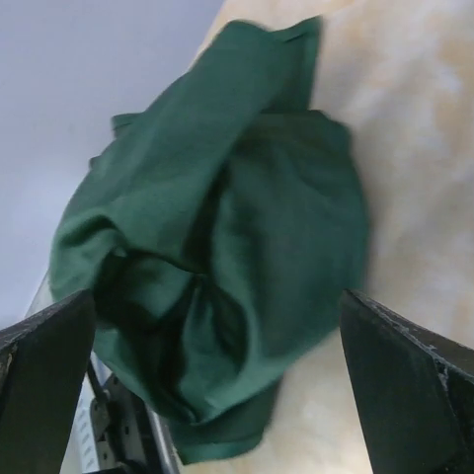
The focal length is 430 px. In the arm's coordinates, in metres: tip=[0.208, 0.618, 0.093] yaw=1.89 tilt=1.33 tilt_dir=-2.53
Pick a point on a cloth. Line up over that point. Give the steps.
Cloth: pixel (211, 232)
Where the gripper would land: (304, 312)
Gap right in the image ~ -0.017 m
Gap up in the image ~ 0.031 m
Image right, in the arm's axes = (cos(yaw), sin(yaw)) = (cos(1.89), sin(1.89)) = (-0.314, 0.949)
Image up, in the arm's axes = (-sin(yaw), cos(yaw)) = (-0.949, -0.314)
Move = gap right * image right + gap up * image up = -0.017 * (-0.314, 0.949) + 0.031 * (-0.949, -0.314) = (-0.024, -0.026) m
New position = tip + move = (0.208, 0.618) + (-0.024, -0.026) = (0.184, 0.592) m
Length of the move = sqrt((-0.024)**2 + (-0.026)**2) = 0.035 m
Lined up before moving (within 0.02 m)? 0.035 >= 0.02, so no
